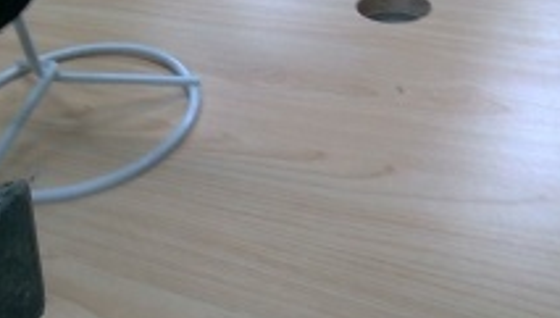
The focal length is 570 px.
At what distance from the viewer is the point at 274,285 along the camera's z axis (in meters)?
0.218

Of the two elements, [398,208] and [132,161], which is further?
[132,161]

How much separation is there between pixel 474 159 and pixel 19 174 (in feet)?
0.712

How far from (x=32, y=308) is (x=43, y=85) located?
0.230 meters

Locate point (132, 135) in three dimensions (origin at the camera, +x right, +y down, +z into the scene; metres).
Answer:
(-0.076, -0.012, 0.295)

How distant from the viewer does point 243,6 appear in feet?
1.309

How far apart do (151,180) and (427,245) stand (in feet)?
0.420

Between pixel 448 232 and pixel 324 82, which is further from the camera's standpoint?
pixel 324 82

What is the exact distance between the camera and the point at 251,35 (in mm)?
368

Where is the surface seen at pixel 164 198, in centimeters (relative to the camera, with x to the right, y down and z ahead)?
(-5.2, 1.8, 25.7)

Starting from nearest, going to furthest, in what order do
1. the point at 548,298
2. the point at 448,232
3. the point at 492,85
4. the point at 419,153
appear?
the point at 548,298 → the point at 448,232 → the point at 419,153 → the point at 492,85

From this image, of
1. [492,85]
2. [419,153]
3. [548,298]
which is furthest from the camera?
[492,85]

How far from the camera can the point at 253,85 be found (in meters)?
0.324

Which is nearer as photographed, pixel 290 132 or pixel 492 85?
pixel 290 132

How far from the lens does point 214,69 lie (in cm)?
33.9

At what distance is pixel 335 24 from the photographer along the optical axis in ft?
1.218

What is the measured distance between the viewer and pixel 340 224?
0.240 m

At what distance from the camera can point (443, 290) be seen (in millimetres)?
212

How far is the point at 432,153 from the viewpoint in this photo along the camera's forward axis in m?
0.271

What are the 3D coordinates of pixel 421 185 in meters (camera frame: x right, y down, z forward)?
(0.063, 0.012, 0.255)

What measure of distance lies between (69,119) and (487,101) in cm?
22.3

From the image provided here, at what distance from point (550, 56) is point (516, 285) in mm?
172

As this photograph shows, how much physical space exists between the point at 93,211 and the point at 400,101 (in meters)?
0.165
